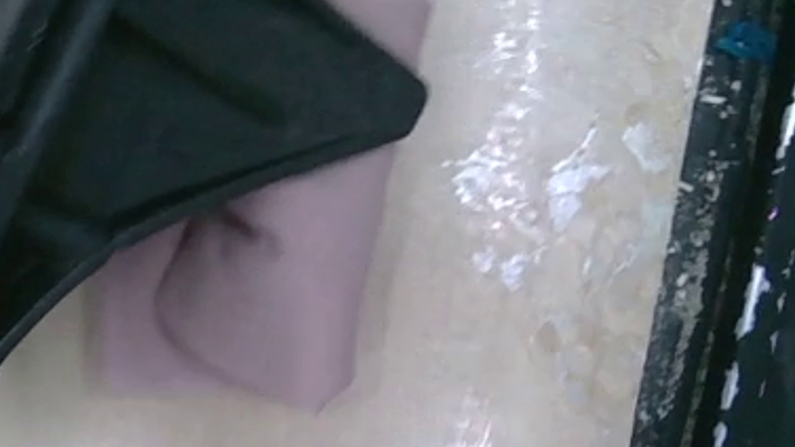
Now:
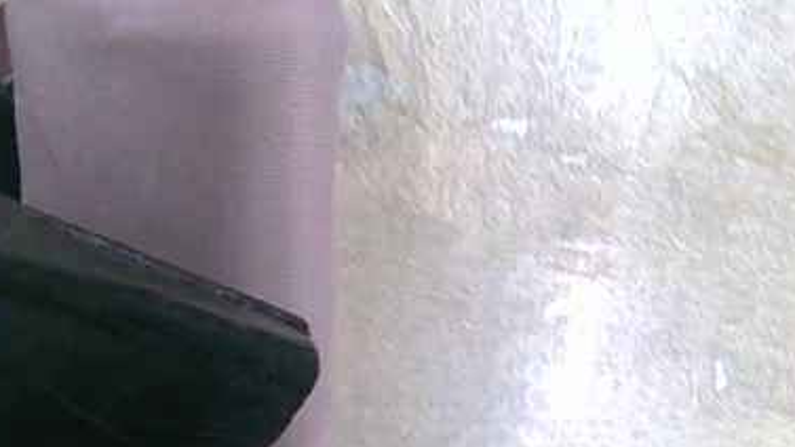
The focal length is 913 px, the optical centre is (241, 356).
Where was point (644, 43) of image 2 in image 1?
out of view
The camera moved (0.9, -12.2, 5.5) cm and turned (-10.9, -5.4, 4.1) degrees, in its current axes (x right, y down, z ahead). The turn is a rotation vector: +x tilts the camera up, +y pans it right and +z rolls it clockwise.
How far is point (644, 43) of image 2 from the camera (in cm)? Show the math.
In image 1: out of view, so can't triangulate
Depth by eye ≈ 12.7 cm
